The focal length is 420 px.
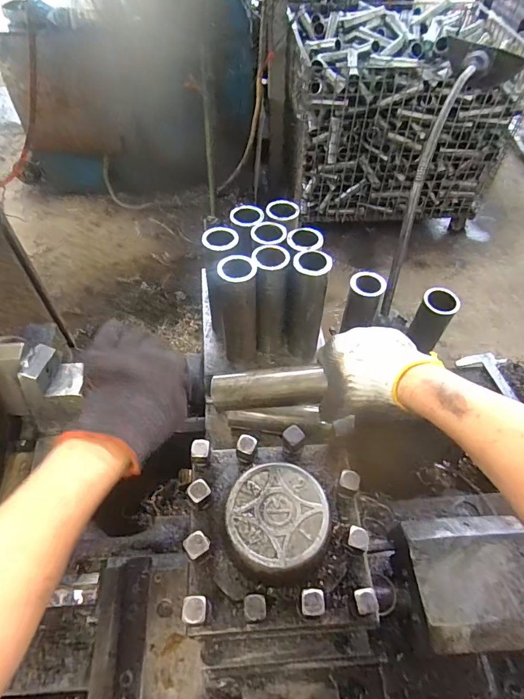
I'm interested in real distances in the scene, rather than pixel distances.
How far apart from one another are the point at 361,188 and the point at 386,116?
0.325 metres

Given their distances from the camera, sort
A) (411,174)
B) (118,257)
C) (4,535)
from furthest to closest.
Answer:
(118,257), (411,174), (4,535)

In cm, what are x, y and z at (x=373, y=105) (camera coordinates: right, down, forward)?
(44.2, -96.9, 168.8)

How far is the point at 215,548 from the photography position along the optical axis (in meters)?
0.355

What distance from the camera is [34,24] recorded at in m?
1.749

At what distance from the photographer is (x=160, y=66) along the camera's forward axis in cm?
195.3

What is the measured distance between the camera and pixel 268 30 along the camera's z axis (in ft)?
5.641

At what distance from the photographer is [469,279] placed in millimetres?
1961

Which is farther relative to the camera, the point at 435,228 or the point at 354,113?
the point at 435,228

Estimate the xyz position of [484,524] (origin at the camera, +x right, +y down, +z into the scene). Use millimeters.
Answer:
(237, 186, 452)

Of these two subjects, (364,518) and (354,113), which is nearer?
(364,518)

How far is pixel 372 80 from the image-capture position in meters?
1.626

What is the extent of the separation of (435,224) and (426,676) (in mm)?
2149

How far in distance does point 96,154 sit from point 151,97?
0.410m

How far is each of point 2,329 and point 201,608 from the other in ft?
2.307

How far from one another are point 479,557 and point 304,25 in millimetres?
2168

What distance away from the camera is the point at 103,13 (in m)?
1.800

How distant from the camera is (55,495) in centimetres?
30.2

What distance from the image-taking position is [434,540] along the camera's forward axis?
0.438 m

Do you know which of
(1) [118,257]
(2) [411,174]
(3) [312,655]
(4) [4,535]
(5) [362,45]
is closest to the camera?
(4) [4,535]

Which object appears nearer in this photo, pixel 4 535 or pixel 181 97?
pixel 4 535

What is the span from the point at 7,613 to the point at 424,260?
2107mm

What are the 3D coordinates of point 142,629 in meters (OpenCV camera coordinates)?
(-0.135, 0.314, 0.477)
